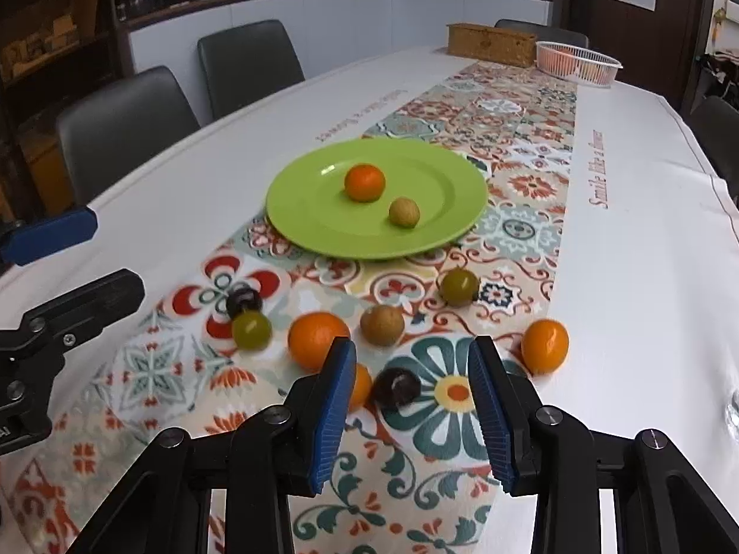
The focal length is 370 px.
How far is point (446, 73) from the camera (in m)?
0.816
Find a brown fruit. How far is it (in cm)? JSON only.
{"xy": [381, 324], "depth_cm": 22.9}
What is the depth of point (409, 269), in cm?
29.9
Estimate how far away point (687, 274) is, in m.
0.298
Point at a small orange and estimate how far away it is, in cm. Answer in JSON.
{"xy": [365, 182], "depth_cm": 34.8}
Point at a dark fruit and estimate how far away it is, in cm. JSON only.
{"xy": [395, 389], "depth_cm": 19.4}
